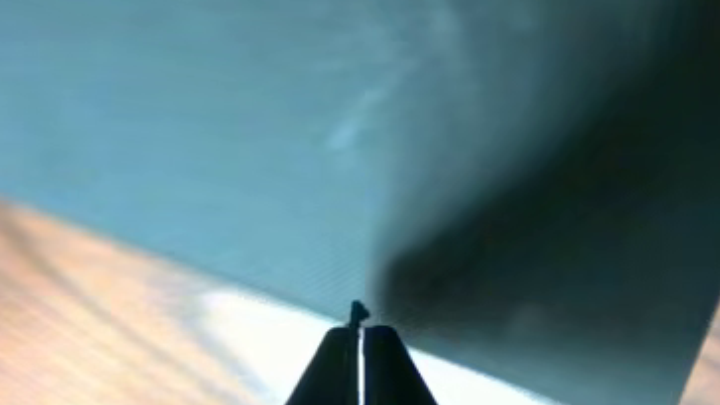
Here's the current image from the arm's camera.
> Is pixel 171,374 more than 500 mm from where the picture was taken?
no
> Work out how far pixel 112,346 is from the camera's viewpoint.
Pixel 112,346 sits 27.1 cm from the camera.
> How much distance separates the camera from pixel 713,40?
The depth of pixel 713,40 is 13.2 cm.
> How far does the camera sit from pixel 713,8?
The camera is separated from pixel 713,8 by 12.9 cm.
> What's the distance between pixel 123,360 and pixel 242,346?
The distance from pixel 123,360 to pixel 242,346 is 6.3 cm.
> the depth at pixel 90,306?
The z-distance from the camera to pixel 90,306 is 26.7 cm.
